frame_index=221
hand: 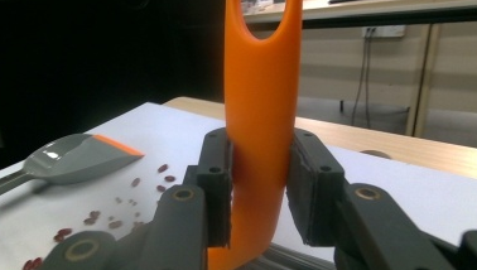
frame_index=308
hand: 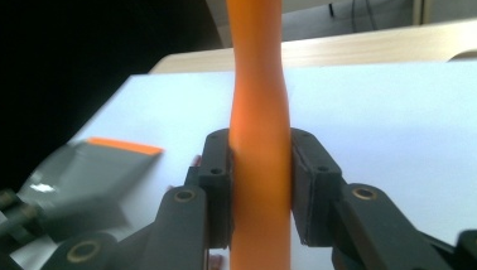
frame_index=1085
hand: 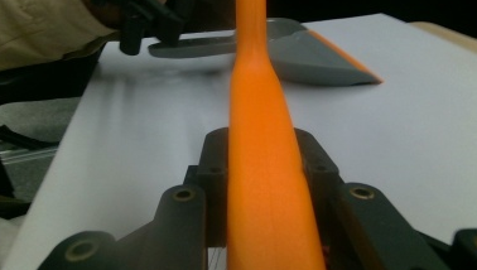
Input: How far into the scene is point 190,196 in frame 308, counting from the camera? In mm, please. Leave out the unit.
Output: 71
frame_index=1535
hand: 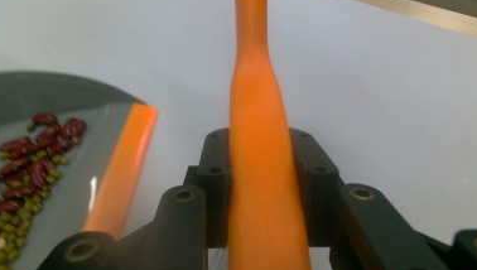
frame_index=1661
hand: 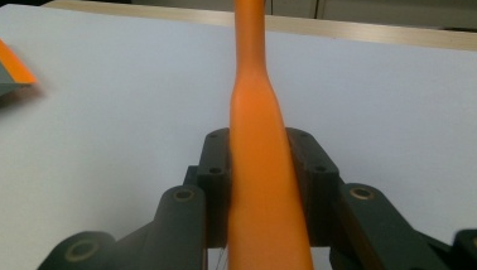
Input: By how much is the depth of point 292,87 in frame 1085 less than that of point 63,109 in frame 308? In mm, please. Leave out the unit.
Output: 740
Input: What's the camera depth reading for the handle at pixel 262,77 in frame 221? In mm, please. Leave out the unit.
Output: 80
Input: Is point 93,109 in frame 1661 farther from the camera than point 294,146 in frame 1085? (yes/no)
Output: yes
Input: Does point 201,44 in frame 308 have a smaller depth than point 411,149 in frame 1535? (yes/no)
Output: no
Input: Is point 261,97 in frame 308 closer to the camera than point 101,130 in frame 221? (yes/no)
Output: yes
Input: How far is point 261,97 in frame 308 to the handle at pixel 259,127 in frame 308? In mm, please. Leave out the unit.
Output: 10
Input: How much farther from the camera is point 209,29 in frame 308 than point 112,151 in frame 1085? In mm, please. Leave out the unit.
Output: 1097
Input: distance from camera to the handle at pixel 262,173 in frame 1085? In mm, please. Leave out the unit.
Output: 77
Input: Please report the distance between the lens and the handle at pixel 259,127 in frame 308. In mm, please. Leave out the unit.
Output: 87
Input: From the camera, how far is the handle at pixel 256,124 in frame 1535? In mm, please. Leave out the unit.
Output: 105
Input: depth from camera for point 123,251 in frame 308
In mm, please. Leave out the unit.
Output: 61
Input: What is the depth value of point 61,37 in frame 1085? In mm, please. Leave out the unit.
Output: 309
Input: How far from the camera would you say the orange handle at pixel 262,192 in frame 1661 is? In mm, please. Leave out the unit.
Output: 82
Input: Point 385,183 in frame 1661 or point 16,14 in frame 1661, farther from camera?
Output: point 16,14 in frame 1661
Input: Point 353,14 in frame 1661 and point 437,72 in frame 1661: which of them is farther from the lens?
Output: point 353,14 in frame 1661
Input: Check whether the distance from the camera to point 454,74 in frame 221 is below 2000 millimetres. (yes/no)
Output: yes
